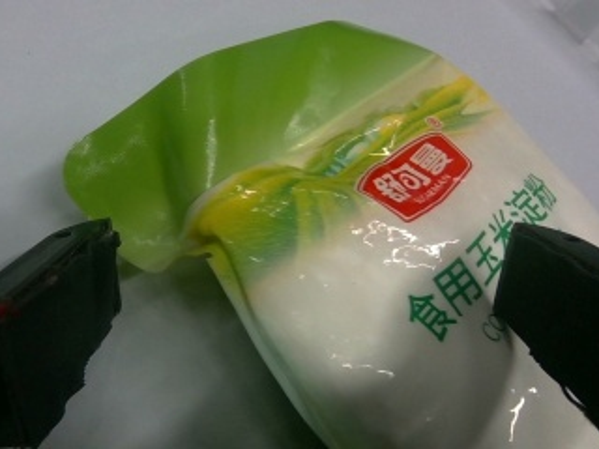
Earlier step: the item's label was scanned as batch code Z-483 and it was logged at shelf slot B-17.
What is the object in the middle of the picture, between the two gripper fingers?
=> It is a bag of edible corn starch.
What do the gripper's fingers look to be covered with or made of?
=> They look like they are made of a dark, rubbery or plastic material.
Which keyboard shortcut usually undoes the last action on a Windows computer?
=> Ctrl+Z
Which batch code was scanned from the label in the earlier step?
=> The scanned batch code was Z-483.
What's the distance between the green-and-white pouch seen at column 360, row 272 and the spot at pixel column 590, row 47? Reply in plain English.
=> The distance separating the green-and-white pouch seen at column 360, row 272 and the spot at pixel column 590, row 47 is roughly 274 millimetres.
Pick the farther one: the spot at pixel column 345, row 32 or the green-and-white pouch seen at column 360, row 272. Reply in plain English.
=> Given the spot at pixel column 345, row 32 and the green-and-white pouch seen at column 360, row 272, the farther one from the lens is the spot at pixel column 345, row 32.
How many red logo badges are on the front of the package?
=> Just one
